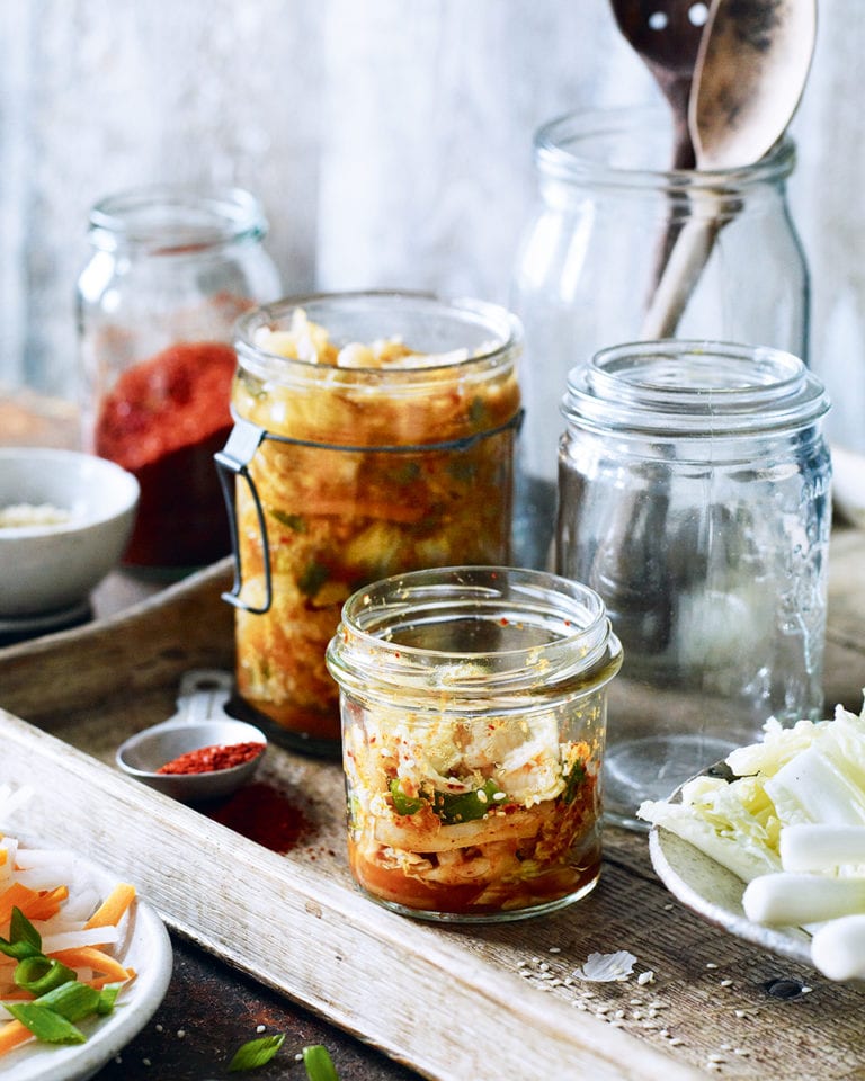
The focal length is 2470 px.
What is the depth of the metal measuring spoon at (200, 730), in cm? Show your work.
Edge pixels: (229, 673), (133, 778)
True size across the view ≈ 4.6 cm
Size in the image = √((229 − 133)² + (778 − 673)²) = 142 px
Distance = focal length × true size / size in the image = 2470 × 4.6 / 142 = 80.0 cm
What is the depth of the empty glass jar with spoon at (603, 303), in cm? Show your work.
Edge pixels: (540, 127), (540, 568)
True size across the view ≈ 15.5 cm
Size in the image = 568 − 127 = 441 px
Distance = focal length × true size / size in the image = 2470 × 15.5 / 441 = 86.8 cm
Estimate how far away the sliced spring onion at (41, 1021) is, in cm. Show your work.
Edge pixels: (12, 1003), (76, 1045)
True size across the view ≈ 2.0 cm
Size in the image = √((76 − 12)² + (1045 − 1003)²) = 77 px
Distance = focal length × true size / size in the image = 2470 × 2.0 / 77 = 64.2 cm
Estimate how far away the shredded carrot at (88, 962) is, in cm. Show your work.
Edge pixels: (59, 950), (128, 980)
True size across the view ≈ 2.0 cm
Size in the image = √((128 − 59)² + (980 − 950)²) = 75 px
Distance = focal length × true size / size in the image = 2470 × 2.0 / 75 = 65.9 cm
